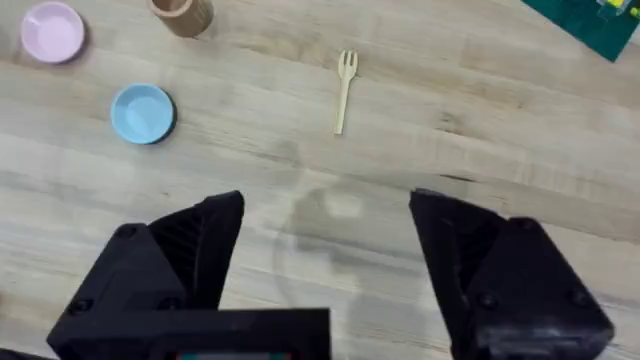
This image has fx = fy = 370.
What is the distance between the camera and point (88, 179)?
~47.8 centimetres
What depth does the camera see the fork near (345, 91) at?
~48.8 centimetres
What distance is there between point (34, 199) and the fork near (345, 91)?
~43.0 centimetres
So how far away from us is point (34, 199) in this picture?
~47.4 centimetres
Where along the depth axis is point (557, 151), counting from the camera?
~50.0 centimetres
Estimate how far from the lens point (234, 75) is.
~48.8 centimetres
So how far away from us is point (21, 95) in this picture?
~47.7 centimetres
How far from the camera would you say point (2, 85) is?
~47.6 centimetres
